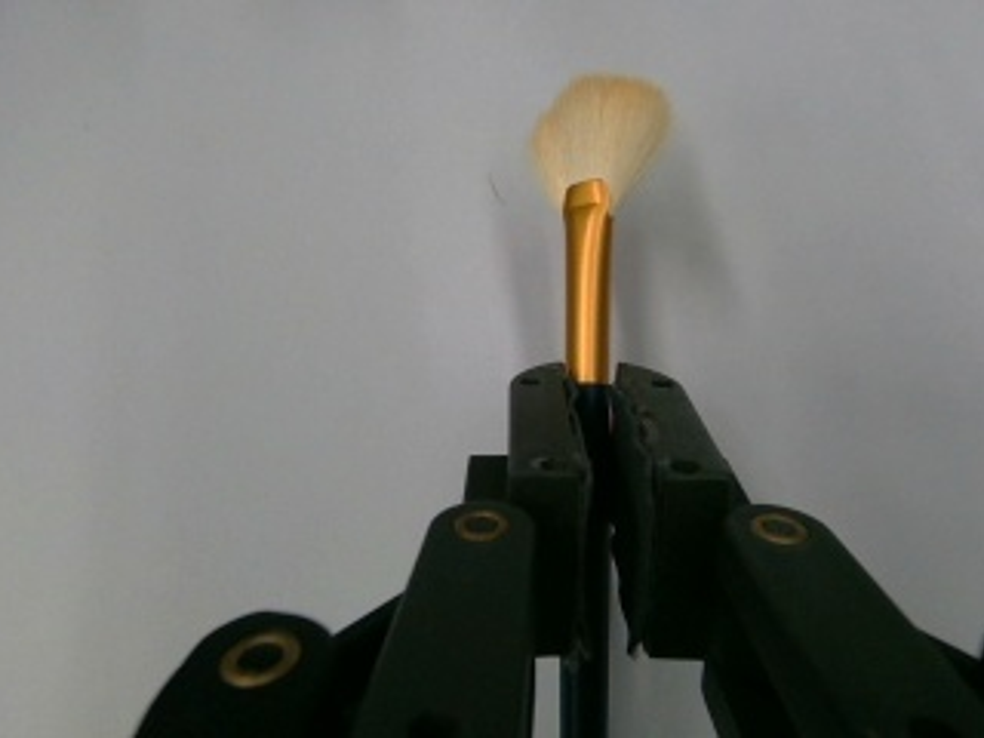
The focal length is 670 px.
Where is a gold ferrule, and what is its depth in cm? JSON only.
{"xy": [588, 219], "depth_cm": 9.0}
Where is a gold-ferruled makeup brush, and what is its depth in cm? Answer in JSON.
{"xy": [601, 130], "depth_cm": 8.9}
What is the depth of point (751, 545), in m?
0.06
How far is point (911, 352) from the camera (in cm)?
12.8
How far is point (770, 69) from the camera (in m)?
0.15
